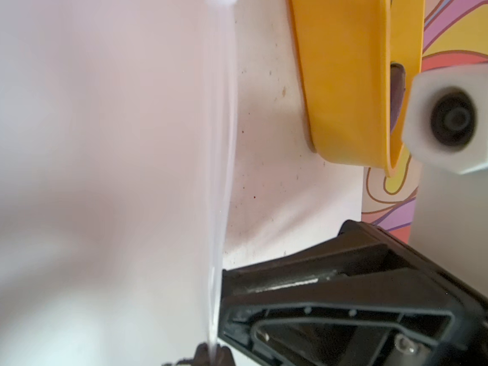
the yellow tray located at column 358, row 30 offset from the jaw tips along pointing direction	17 cm
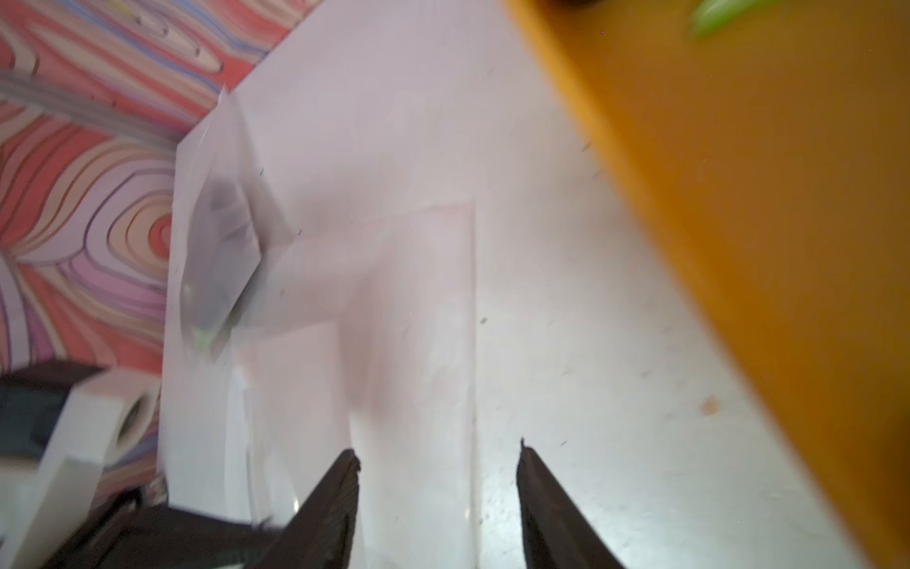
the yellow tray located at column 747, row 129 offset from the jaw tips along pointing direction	9 cm
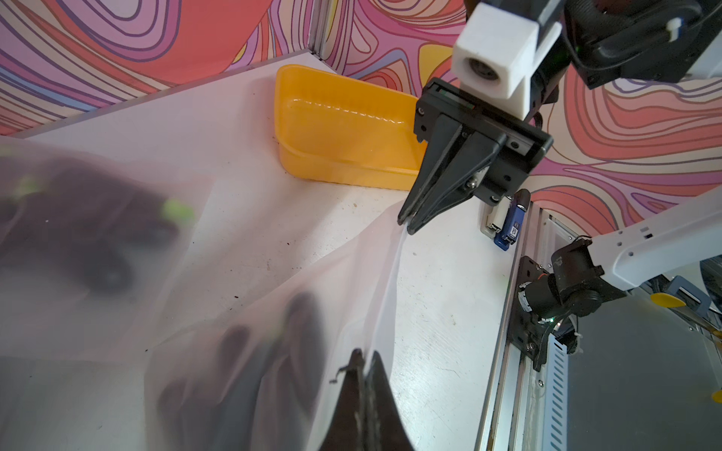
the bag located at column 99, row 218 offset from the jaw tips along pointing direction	22 cm
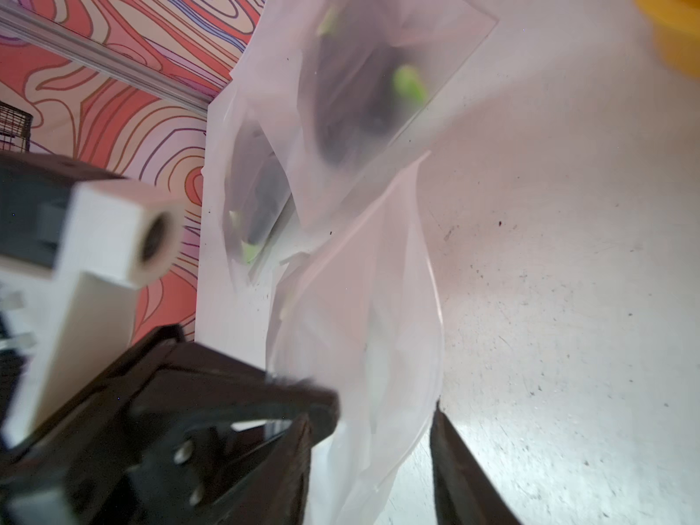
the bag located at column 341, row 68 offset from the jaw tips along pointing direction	28 cm
